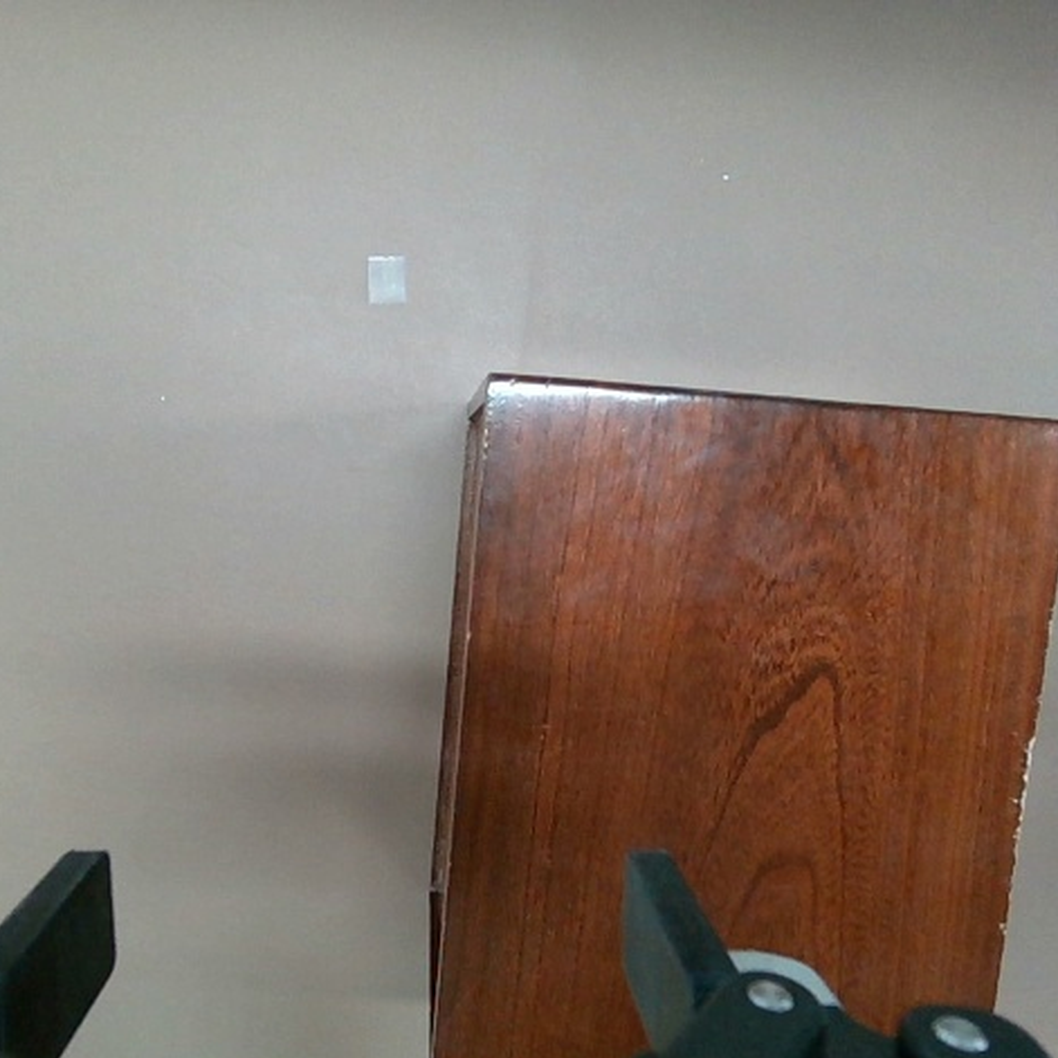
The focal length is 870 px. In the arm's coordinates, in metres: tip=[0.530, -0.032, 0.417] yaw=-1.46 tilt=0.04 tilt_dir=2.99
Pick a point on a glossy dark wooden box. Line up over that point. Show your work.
Glossy dark wooden box: at (753, 627)
Where the gripper would land: (414, 562)
Offset right in the picture ≈ 0.152 m
Offset up in the picture ≈ -0.002 m
Picture right, in the arm's axes = (cos(yaw), sin(yaw)) = (cos(-1.46), sin(-1.46)) = (0.111, -0.994)
Picture up, in the arm's axes = (-sin(yaw), cos(yaw)) = (0.994, 0.111)
Move = offset right × picture right + offset up × picture up = 0.152 × (0.111, -0.994) + (-0.002) × (0.994, 0.111) = (0.015, -0.151) m
Goal = tip + move = (0.530, -0.032) + (0.015, -0.151) = (0.545, -0.183) m
Distance to move = √(0.015² + (-0.151)²) = 0.152 m
Lined up before moving (within 0.02 m)? 0.152 ≥ 0.02, so no
